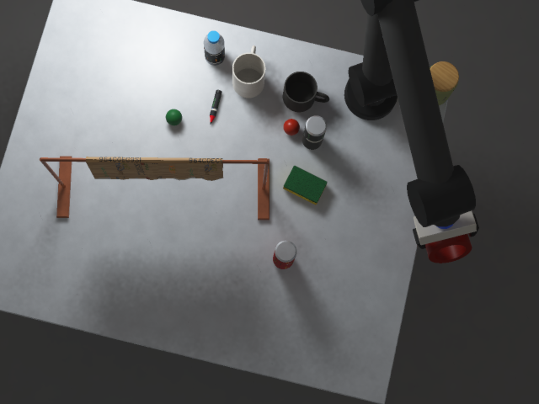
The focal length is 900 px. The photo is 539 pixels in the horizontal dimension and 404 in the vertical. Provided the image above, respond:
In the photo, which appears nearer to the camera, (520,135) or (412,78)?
(412,78)

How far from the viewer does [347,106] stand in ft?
7.764

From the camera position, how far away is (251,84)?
226.5cm

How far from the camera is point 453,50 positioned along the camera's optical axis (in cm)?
312.3

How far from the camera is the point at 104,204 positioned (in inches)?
90.37

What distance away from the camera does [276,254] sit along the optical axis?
2150 mm

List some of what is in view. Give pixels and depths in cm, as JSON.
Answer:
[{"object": "sponge", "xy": [305, 185], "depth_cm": 229.2}, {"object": "can", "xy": [285, 254], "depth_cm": 214.9}]

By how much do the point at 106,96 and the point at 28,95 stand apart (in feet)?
0.665

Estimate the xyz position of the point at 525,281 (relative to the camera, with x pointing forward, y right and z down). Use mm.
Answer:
(2965, 843, 261)

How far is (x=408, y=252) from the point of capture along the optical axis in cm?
229.7

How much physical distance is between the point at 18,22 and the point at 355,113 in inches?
53.96

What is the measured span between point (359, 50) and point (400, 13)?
1.247 m

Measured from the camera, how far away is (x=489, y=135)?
3064 millimetres

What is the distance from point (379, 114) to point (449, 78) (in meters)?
0.198

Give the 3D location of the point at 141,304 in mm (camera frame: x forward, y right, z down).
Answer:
(2246, -320, 255)

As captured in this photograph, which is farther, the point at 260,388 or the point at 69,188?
the point at 260,388

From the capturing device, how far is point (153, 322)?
223.8 cm

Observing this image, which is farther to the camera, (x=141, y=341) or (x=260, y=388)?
(x=260, y=388)
